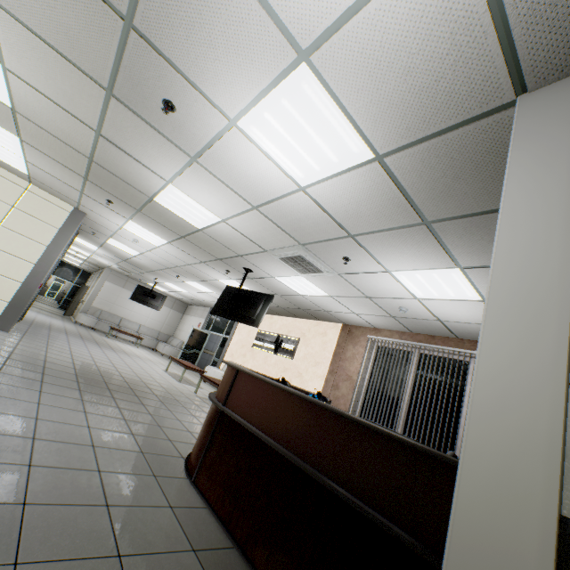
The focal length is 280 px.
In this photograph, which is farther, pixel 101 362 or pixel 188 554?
pixel 101 362

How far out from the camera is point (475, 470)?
3.60 ft

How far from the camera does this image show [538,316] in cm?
118

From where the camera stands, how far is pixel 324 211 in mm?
3566

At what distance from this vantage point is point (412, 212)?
9.83 ft

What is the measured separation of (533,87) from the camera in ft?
5.46

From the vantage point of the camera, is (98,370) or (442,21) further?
(98,370)

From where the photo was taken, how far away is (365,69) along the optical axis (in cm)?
190

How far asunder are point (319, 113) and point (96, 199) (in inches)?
227

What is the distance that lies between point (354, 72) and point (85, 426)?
429 centimetres

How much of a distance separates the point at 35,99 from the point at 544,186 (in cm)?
521

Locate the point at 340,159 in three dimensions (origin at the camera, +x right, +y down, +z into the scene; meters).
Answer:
(0.52, -1.18, 2.69)

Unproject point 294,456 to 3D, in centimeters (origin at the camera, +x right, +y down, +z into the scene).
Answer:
(7, 127, 212)

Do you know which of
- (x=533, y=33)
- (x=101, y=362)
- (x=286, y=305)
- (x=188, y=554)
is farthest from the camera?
(x=286, y=305)

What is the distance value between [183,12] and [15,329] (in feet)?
28.2

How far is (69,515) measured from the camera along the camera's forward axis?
6.05 ft

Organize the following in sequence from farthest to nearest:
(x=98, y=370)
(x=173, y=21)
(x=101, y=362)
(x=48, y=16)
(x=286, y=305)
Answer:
(x=286, y=305) > (x=101, y=362) > (x=98, y=370) > (x=48, y=16) > (x=173, y=21)

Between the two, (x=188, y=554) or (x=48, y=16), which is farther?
(x=48, y=16)

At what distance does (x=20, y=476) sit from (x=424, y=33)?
12.7 ft

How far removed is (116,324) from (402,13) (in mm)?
17741

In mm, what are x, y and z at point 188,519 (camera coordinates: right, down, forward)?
(-770, 1869, 2270)

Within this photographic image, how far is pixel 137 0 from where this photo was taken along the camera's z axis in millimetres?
2021

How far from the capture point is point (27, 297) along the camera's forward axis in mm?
6691
